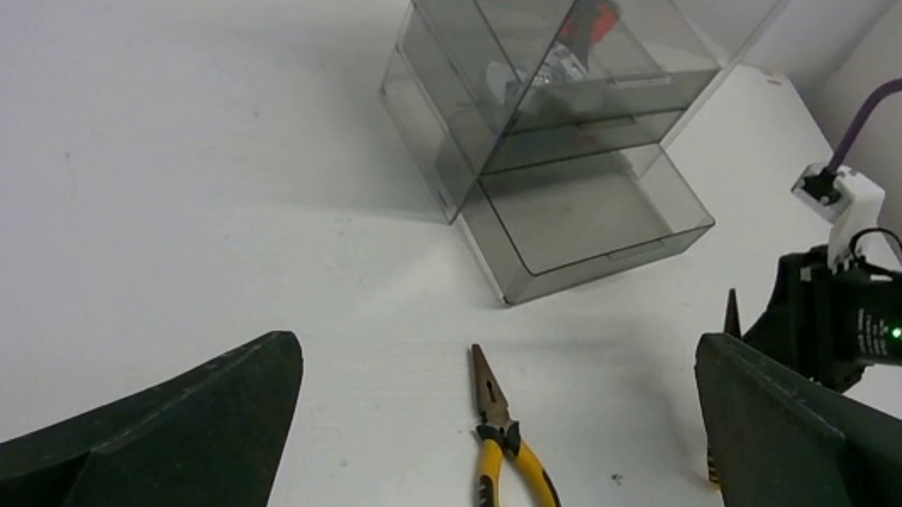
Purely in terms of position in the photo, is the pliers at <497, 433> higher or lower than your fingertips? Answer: lower
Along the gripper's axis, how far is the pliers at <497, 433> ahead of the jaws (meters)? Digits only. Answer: 0.125
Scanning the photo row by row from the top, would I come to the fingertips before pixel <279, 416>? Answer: yes
